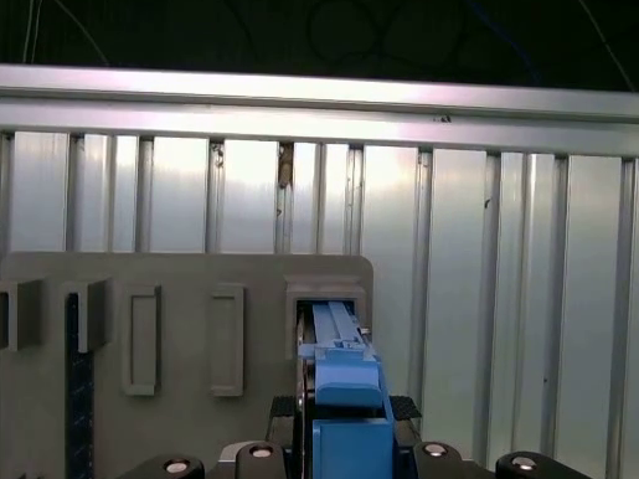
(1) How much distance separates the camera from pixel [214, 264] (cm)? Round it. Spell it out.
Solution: twenty-seven centimetres
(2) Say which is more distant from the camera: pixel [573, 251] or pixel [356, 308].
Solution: pixel [573, 251]
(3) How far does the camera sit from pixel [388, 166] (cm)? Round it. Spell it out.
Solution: twenty-eight centimetres
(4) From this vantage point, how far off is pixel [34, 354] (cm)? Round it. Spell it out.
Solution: twenty-seven centimetres
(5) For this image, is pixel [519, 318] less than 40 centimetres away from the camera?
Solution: yes
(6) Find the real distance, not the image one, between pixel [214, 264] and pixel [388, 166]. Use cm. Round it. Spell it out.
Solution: eleven centimetres
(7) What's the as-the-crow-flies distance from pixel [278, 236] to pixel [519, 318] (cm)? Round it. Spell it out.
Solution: fifteen centimetres
